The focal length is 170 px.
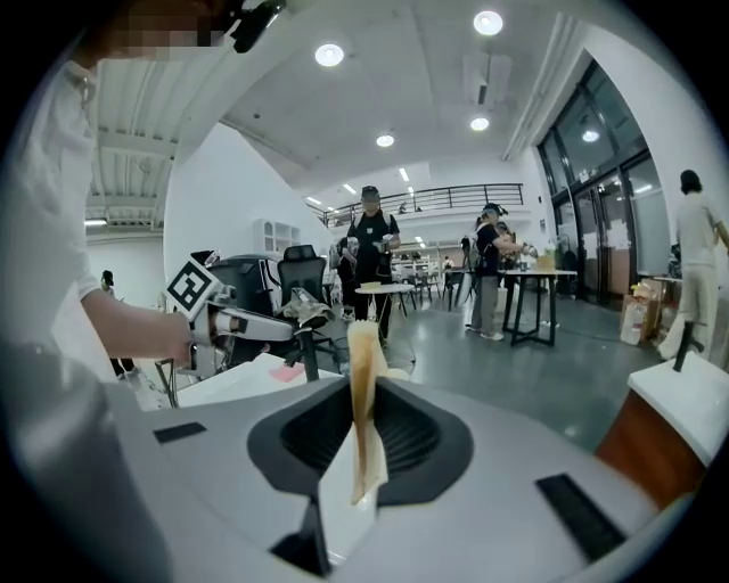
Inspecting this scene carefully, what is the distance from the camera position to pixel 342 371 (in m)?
1.337

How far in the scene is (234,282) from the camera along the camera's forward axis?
1.282 metres

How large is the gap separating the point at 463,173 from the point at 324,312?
6669 millimetres

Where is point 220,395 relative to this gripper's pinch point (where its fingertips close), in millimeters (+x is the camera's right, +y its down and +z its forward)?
(-461, 268, 295)

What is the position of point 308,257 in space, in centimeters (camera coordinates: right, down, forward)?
(-63.9, -40.4, 178.0)

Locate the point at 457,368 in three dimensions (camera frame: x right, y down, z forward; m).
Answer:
(0.736, 0.598, 1.249)

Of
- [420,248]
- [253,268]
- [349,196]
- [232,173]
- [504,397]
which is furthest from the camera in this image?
[349,196]

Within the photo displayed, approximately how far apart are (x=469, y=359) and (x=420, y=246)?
18.347 feet

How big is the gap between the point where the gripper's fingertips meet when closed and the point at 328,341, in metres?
1.835

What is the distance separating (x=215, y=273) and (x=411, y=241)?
20.549 feet

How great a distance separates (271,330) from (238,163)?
144.53 inches

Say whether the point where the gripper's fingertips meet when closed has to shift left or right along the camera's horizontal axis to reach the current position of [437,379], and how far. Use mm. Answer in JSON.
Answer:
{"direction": "right", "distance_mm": 532}

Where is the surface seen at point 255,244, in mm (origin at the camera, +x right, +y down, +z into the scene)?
(-1974, -905, 2669)

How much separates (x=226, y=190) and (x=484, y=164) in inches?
287.27

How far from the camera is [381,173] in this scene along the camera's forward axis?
242.15 inches

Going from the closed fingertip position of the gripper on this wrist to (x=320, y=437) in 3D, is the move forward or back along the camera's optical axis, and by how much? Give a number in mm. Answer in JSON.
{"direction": "back", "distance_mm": 32}

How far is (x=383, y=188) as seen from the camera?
22.306 feet

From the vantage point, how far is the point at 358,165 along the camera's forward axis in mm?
5791

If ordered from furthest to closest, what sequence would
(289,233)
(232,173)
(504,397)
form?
(289,233), (232,173), (504,397)

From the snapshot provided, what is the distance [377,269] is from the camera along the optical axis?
1673mm

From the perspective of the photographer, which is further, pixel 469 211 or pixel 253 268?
pixel 469 211

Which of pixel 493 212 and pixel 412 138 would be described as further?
pixel 412 138

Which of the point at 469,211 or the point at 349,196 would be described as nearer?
the point at 469,211

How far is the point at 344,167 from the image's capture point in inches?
234.34

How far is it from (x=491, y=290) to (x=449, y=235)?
4907 mm

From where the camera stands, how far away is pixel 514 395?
813 millimetres

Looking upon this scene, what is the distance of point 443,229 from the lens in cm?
558.8
